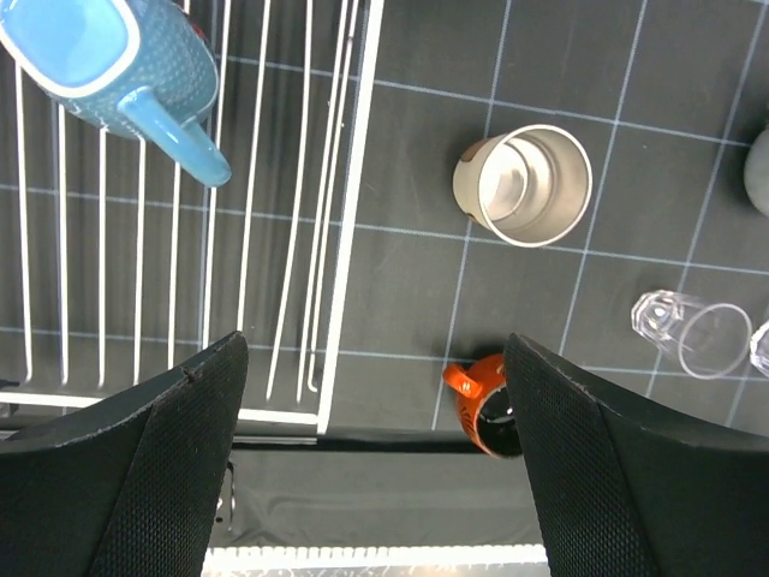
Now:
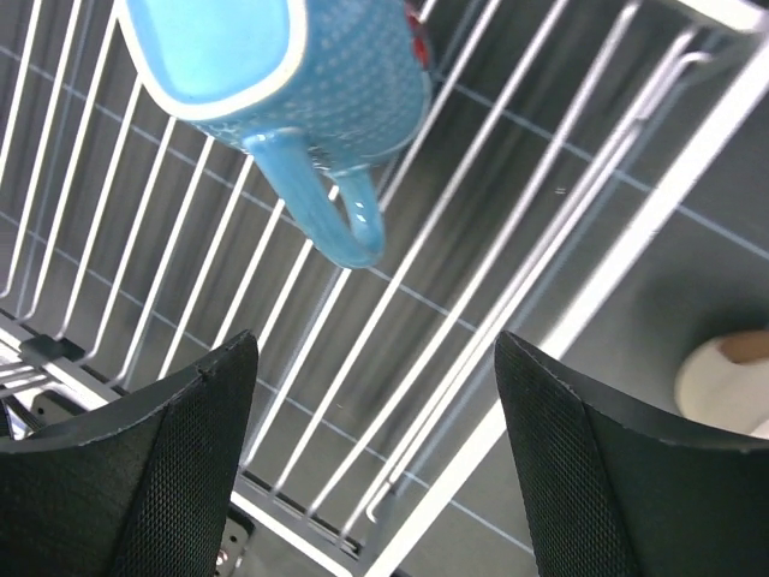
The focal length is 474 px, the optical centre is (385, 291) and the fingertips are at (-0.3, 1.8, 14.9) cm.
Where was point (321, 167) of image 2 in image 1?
[173, 119]
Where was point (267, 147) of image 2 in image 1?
[136, 103]
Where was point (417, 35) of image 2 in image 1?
[192, 24]
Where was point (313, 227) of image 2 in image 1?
[187, 160]
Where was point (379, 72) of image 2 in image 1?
[178, 49]
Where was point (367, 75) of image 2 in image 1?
[171, 51]
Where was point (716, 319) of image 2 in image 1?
[457, 143]
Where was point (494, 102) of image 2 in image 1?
[259, 60]
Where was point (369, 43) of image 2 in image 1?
[166, 32]
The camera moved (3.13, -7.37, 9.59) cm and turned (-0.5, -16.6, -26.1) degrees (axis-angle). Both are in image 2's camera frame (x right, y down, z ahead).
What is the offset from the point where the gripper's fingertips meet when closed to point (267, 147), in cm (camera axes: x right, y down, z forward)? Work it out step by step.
Match in image 1: (136, 103)
Lens distortion: small
Without the rotation = (136, 103) rotated by (0.5, 16.6, 26.1) degrees = (384, 58)
Disparity in x = 384 - 267 = 117 px
Pixels from centre = 384 - 385 = -1 px
Depth = (focal length * move right - pixels from centre * move ahead) / disparity = (474 * 3.13 - (-1) * 9.59) / 117 = (1483.62 - (-9.59)) / 117 = 1493.21 / 117 = 12.8 cm
Right of the camera = (x - centre x) * depth / focal length = (267 - 385) * 12.8 / 474 = -3.2 cm
Down from the camera = (y - centre y) * depth / focal length = (147 - 291) * 12.8 / 474 = -3.9 cm
From the fingertips = (right, down, depth) - fingertips = (-3.2, -3.9, 12.8) - (-0.3, 1.8, 14.9) = (-2.9, -5.7, -2.1) cm
If I closed now, would that point be between the fingertips? no
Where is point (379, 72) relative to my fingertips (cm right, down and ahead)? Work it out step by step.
Match in image 1: (178, 49)
Lens distortion: small
Without the rotation = (178, 49) rotated by (0.5, 16.6, 26.1) degrees = (441, 21)
Disparity in x = 441 - 379 = 62 px
Pixels from centre = 441 - 385 = 56 px
Depth = (focal length * move right - pixels from centre * move ahead) / disparity = (474 * 3.13 - 56 * 9.59) / 62 = (1483.62 - 537.04) / 62 = 946.58 / 62 = 15.3 cm
Right of the camera = (x - centre x) * depth / focal length = (379 - 385) * 15.3 / 474 = -0.2 cm
Down from the camera = (y - centre y) * depth / focal length = (72 - 291) * 15.3 / 474 = -7.1 cm
From the fingertips = (right, down, depth) - fingertips = (-0.2, -7.1, 15.3) - (-0.3, 1.8, 14.9) = (0.1, -8.9, 0.4) cm
If I closed now, would that point be between the fingertips? no
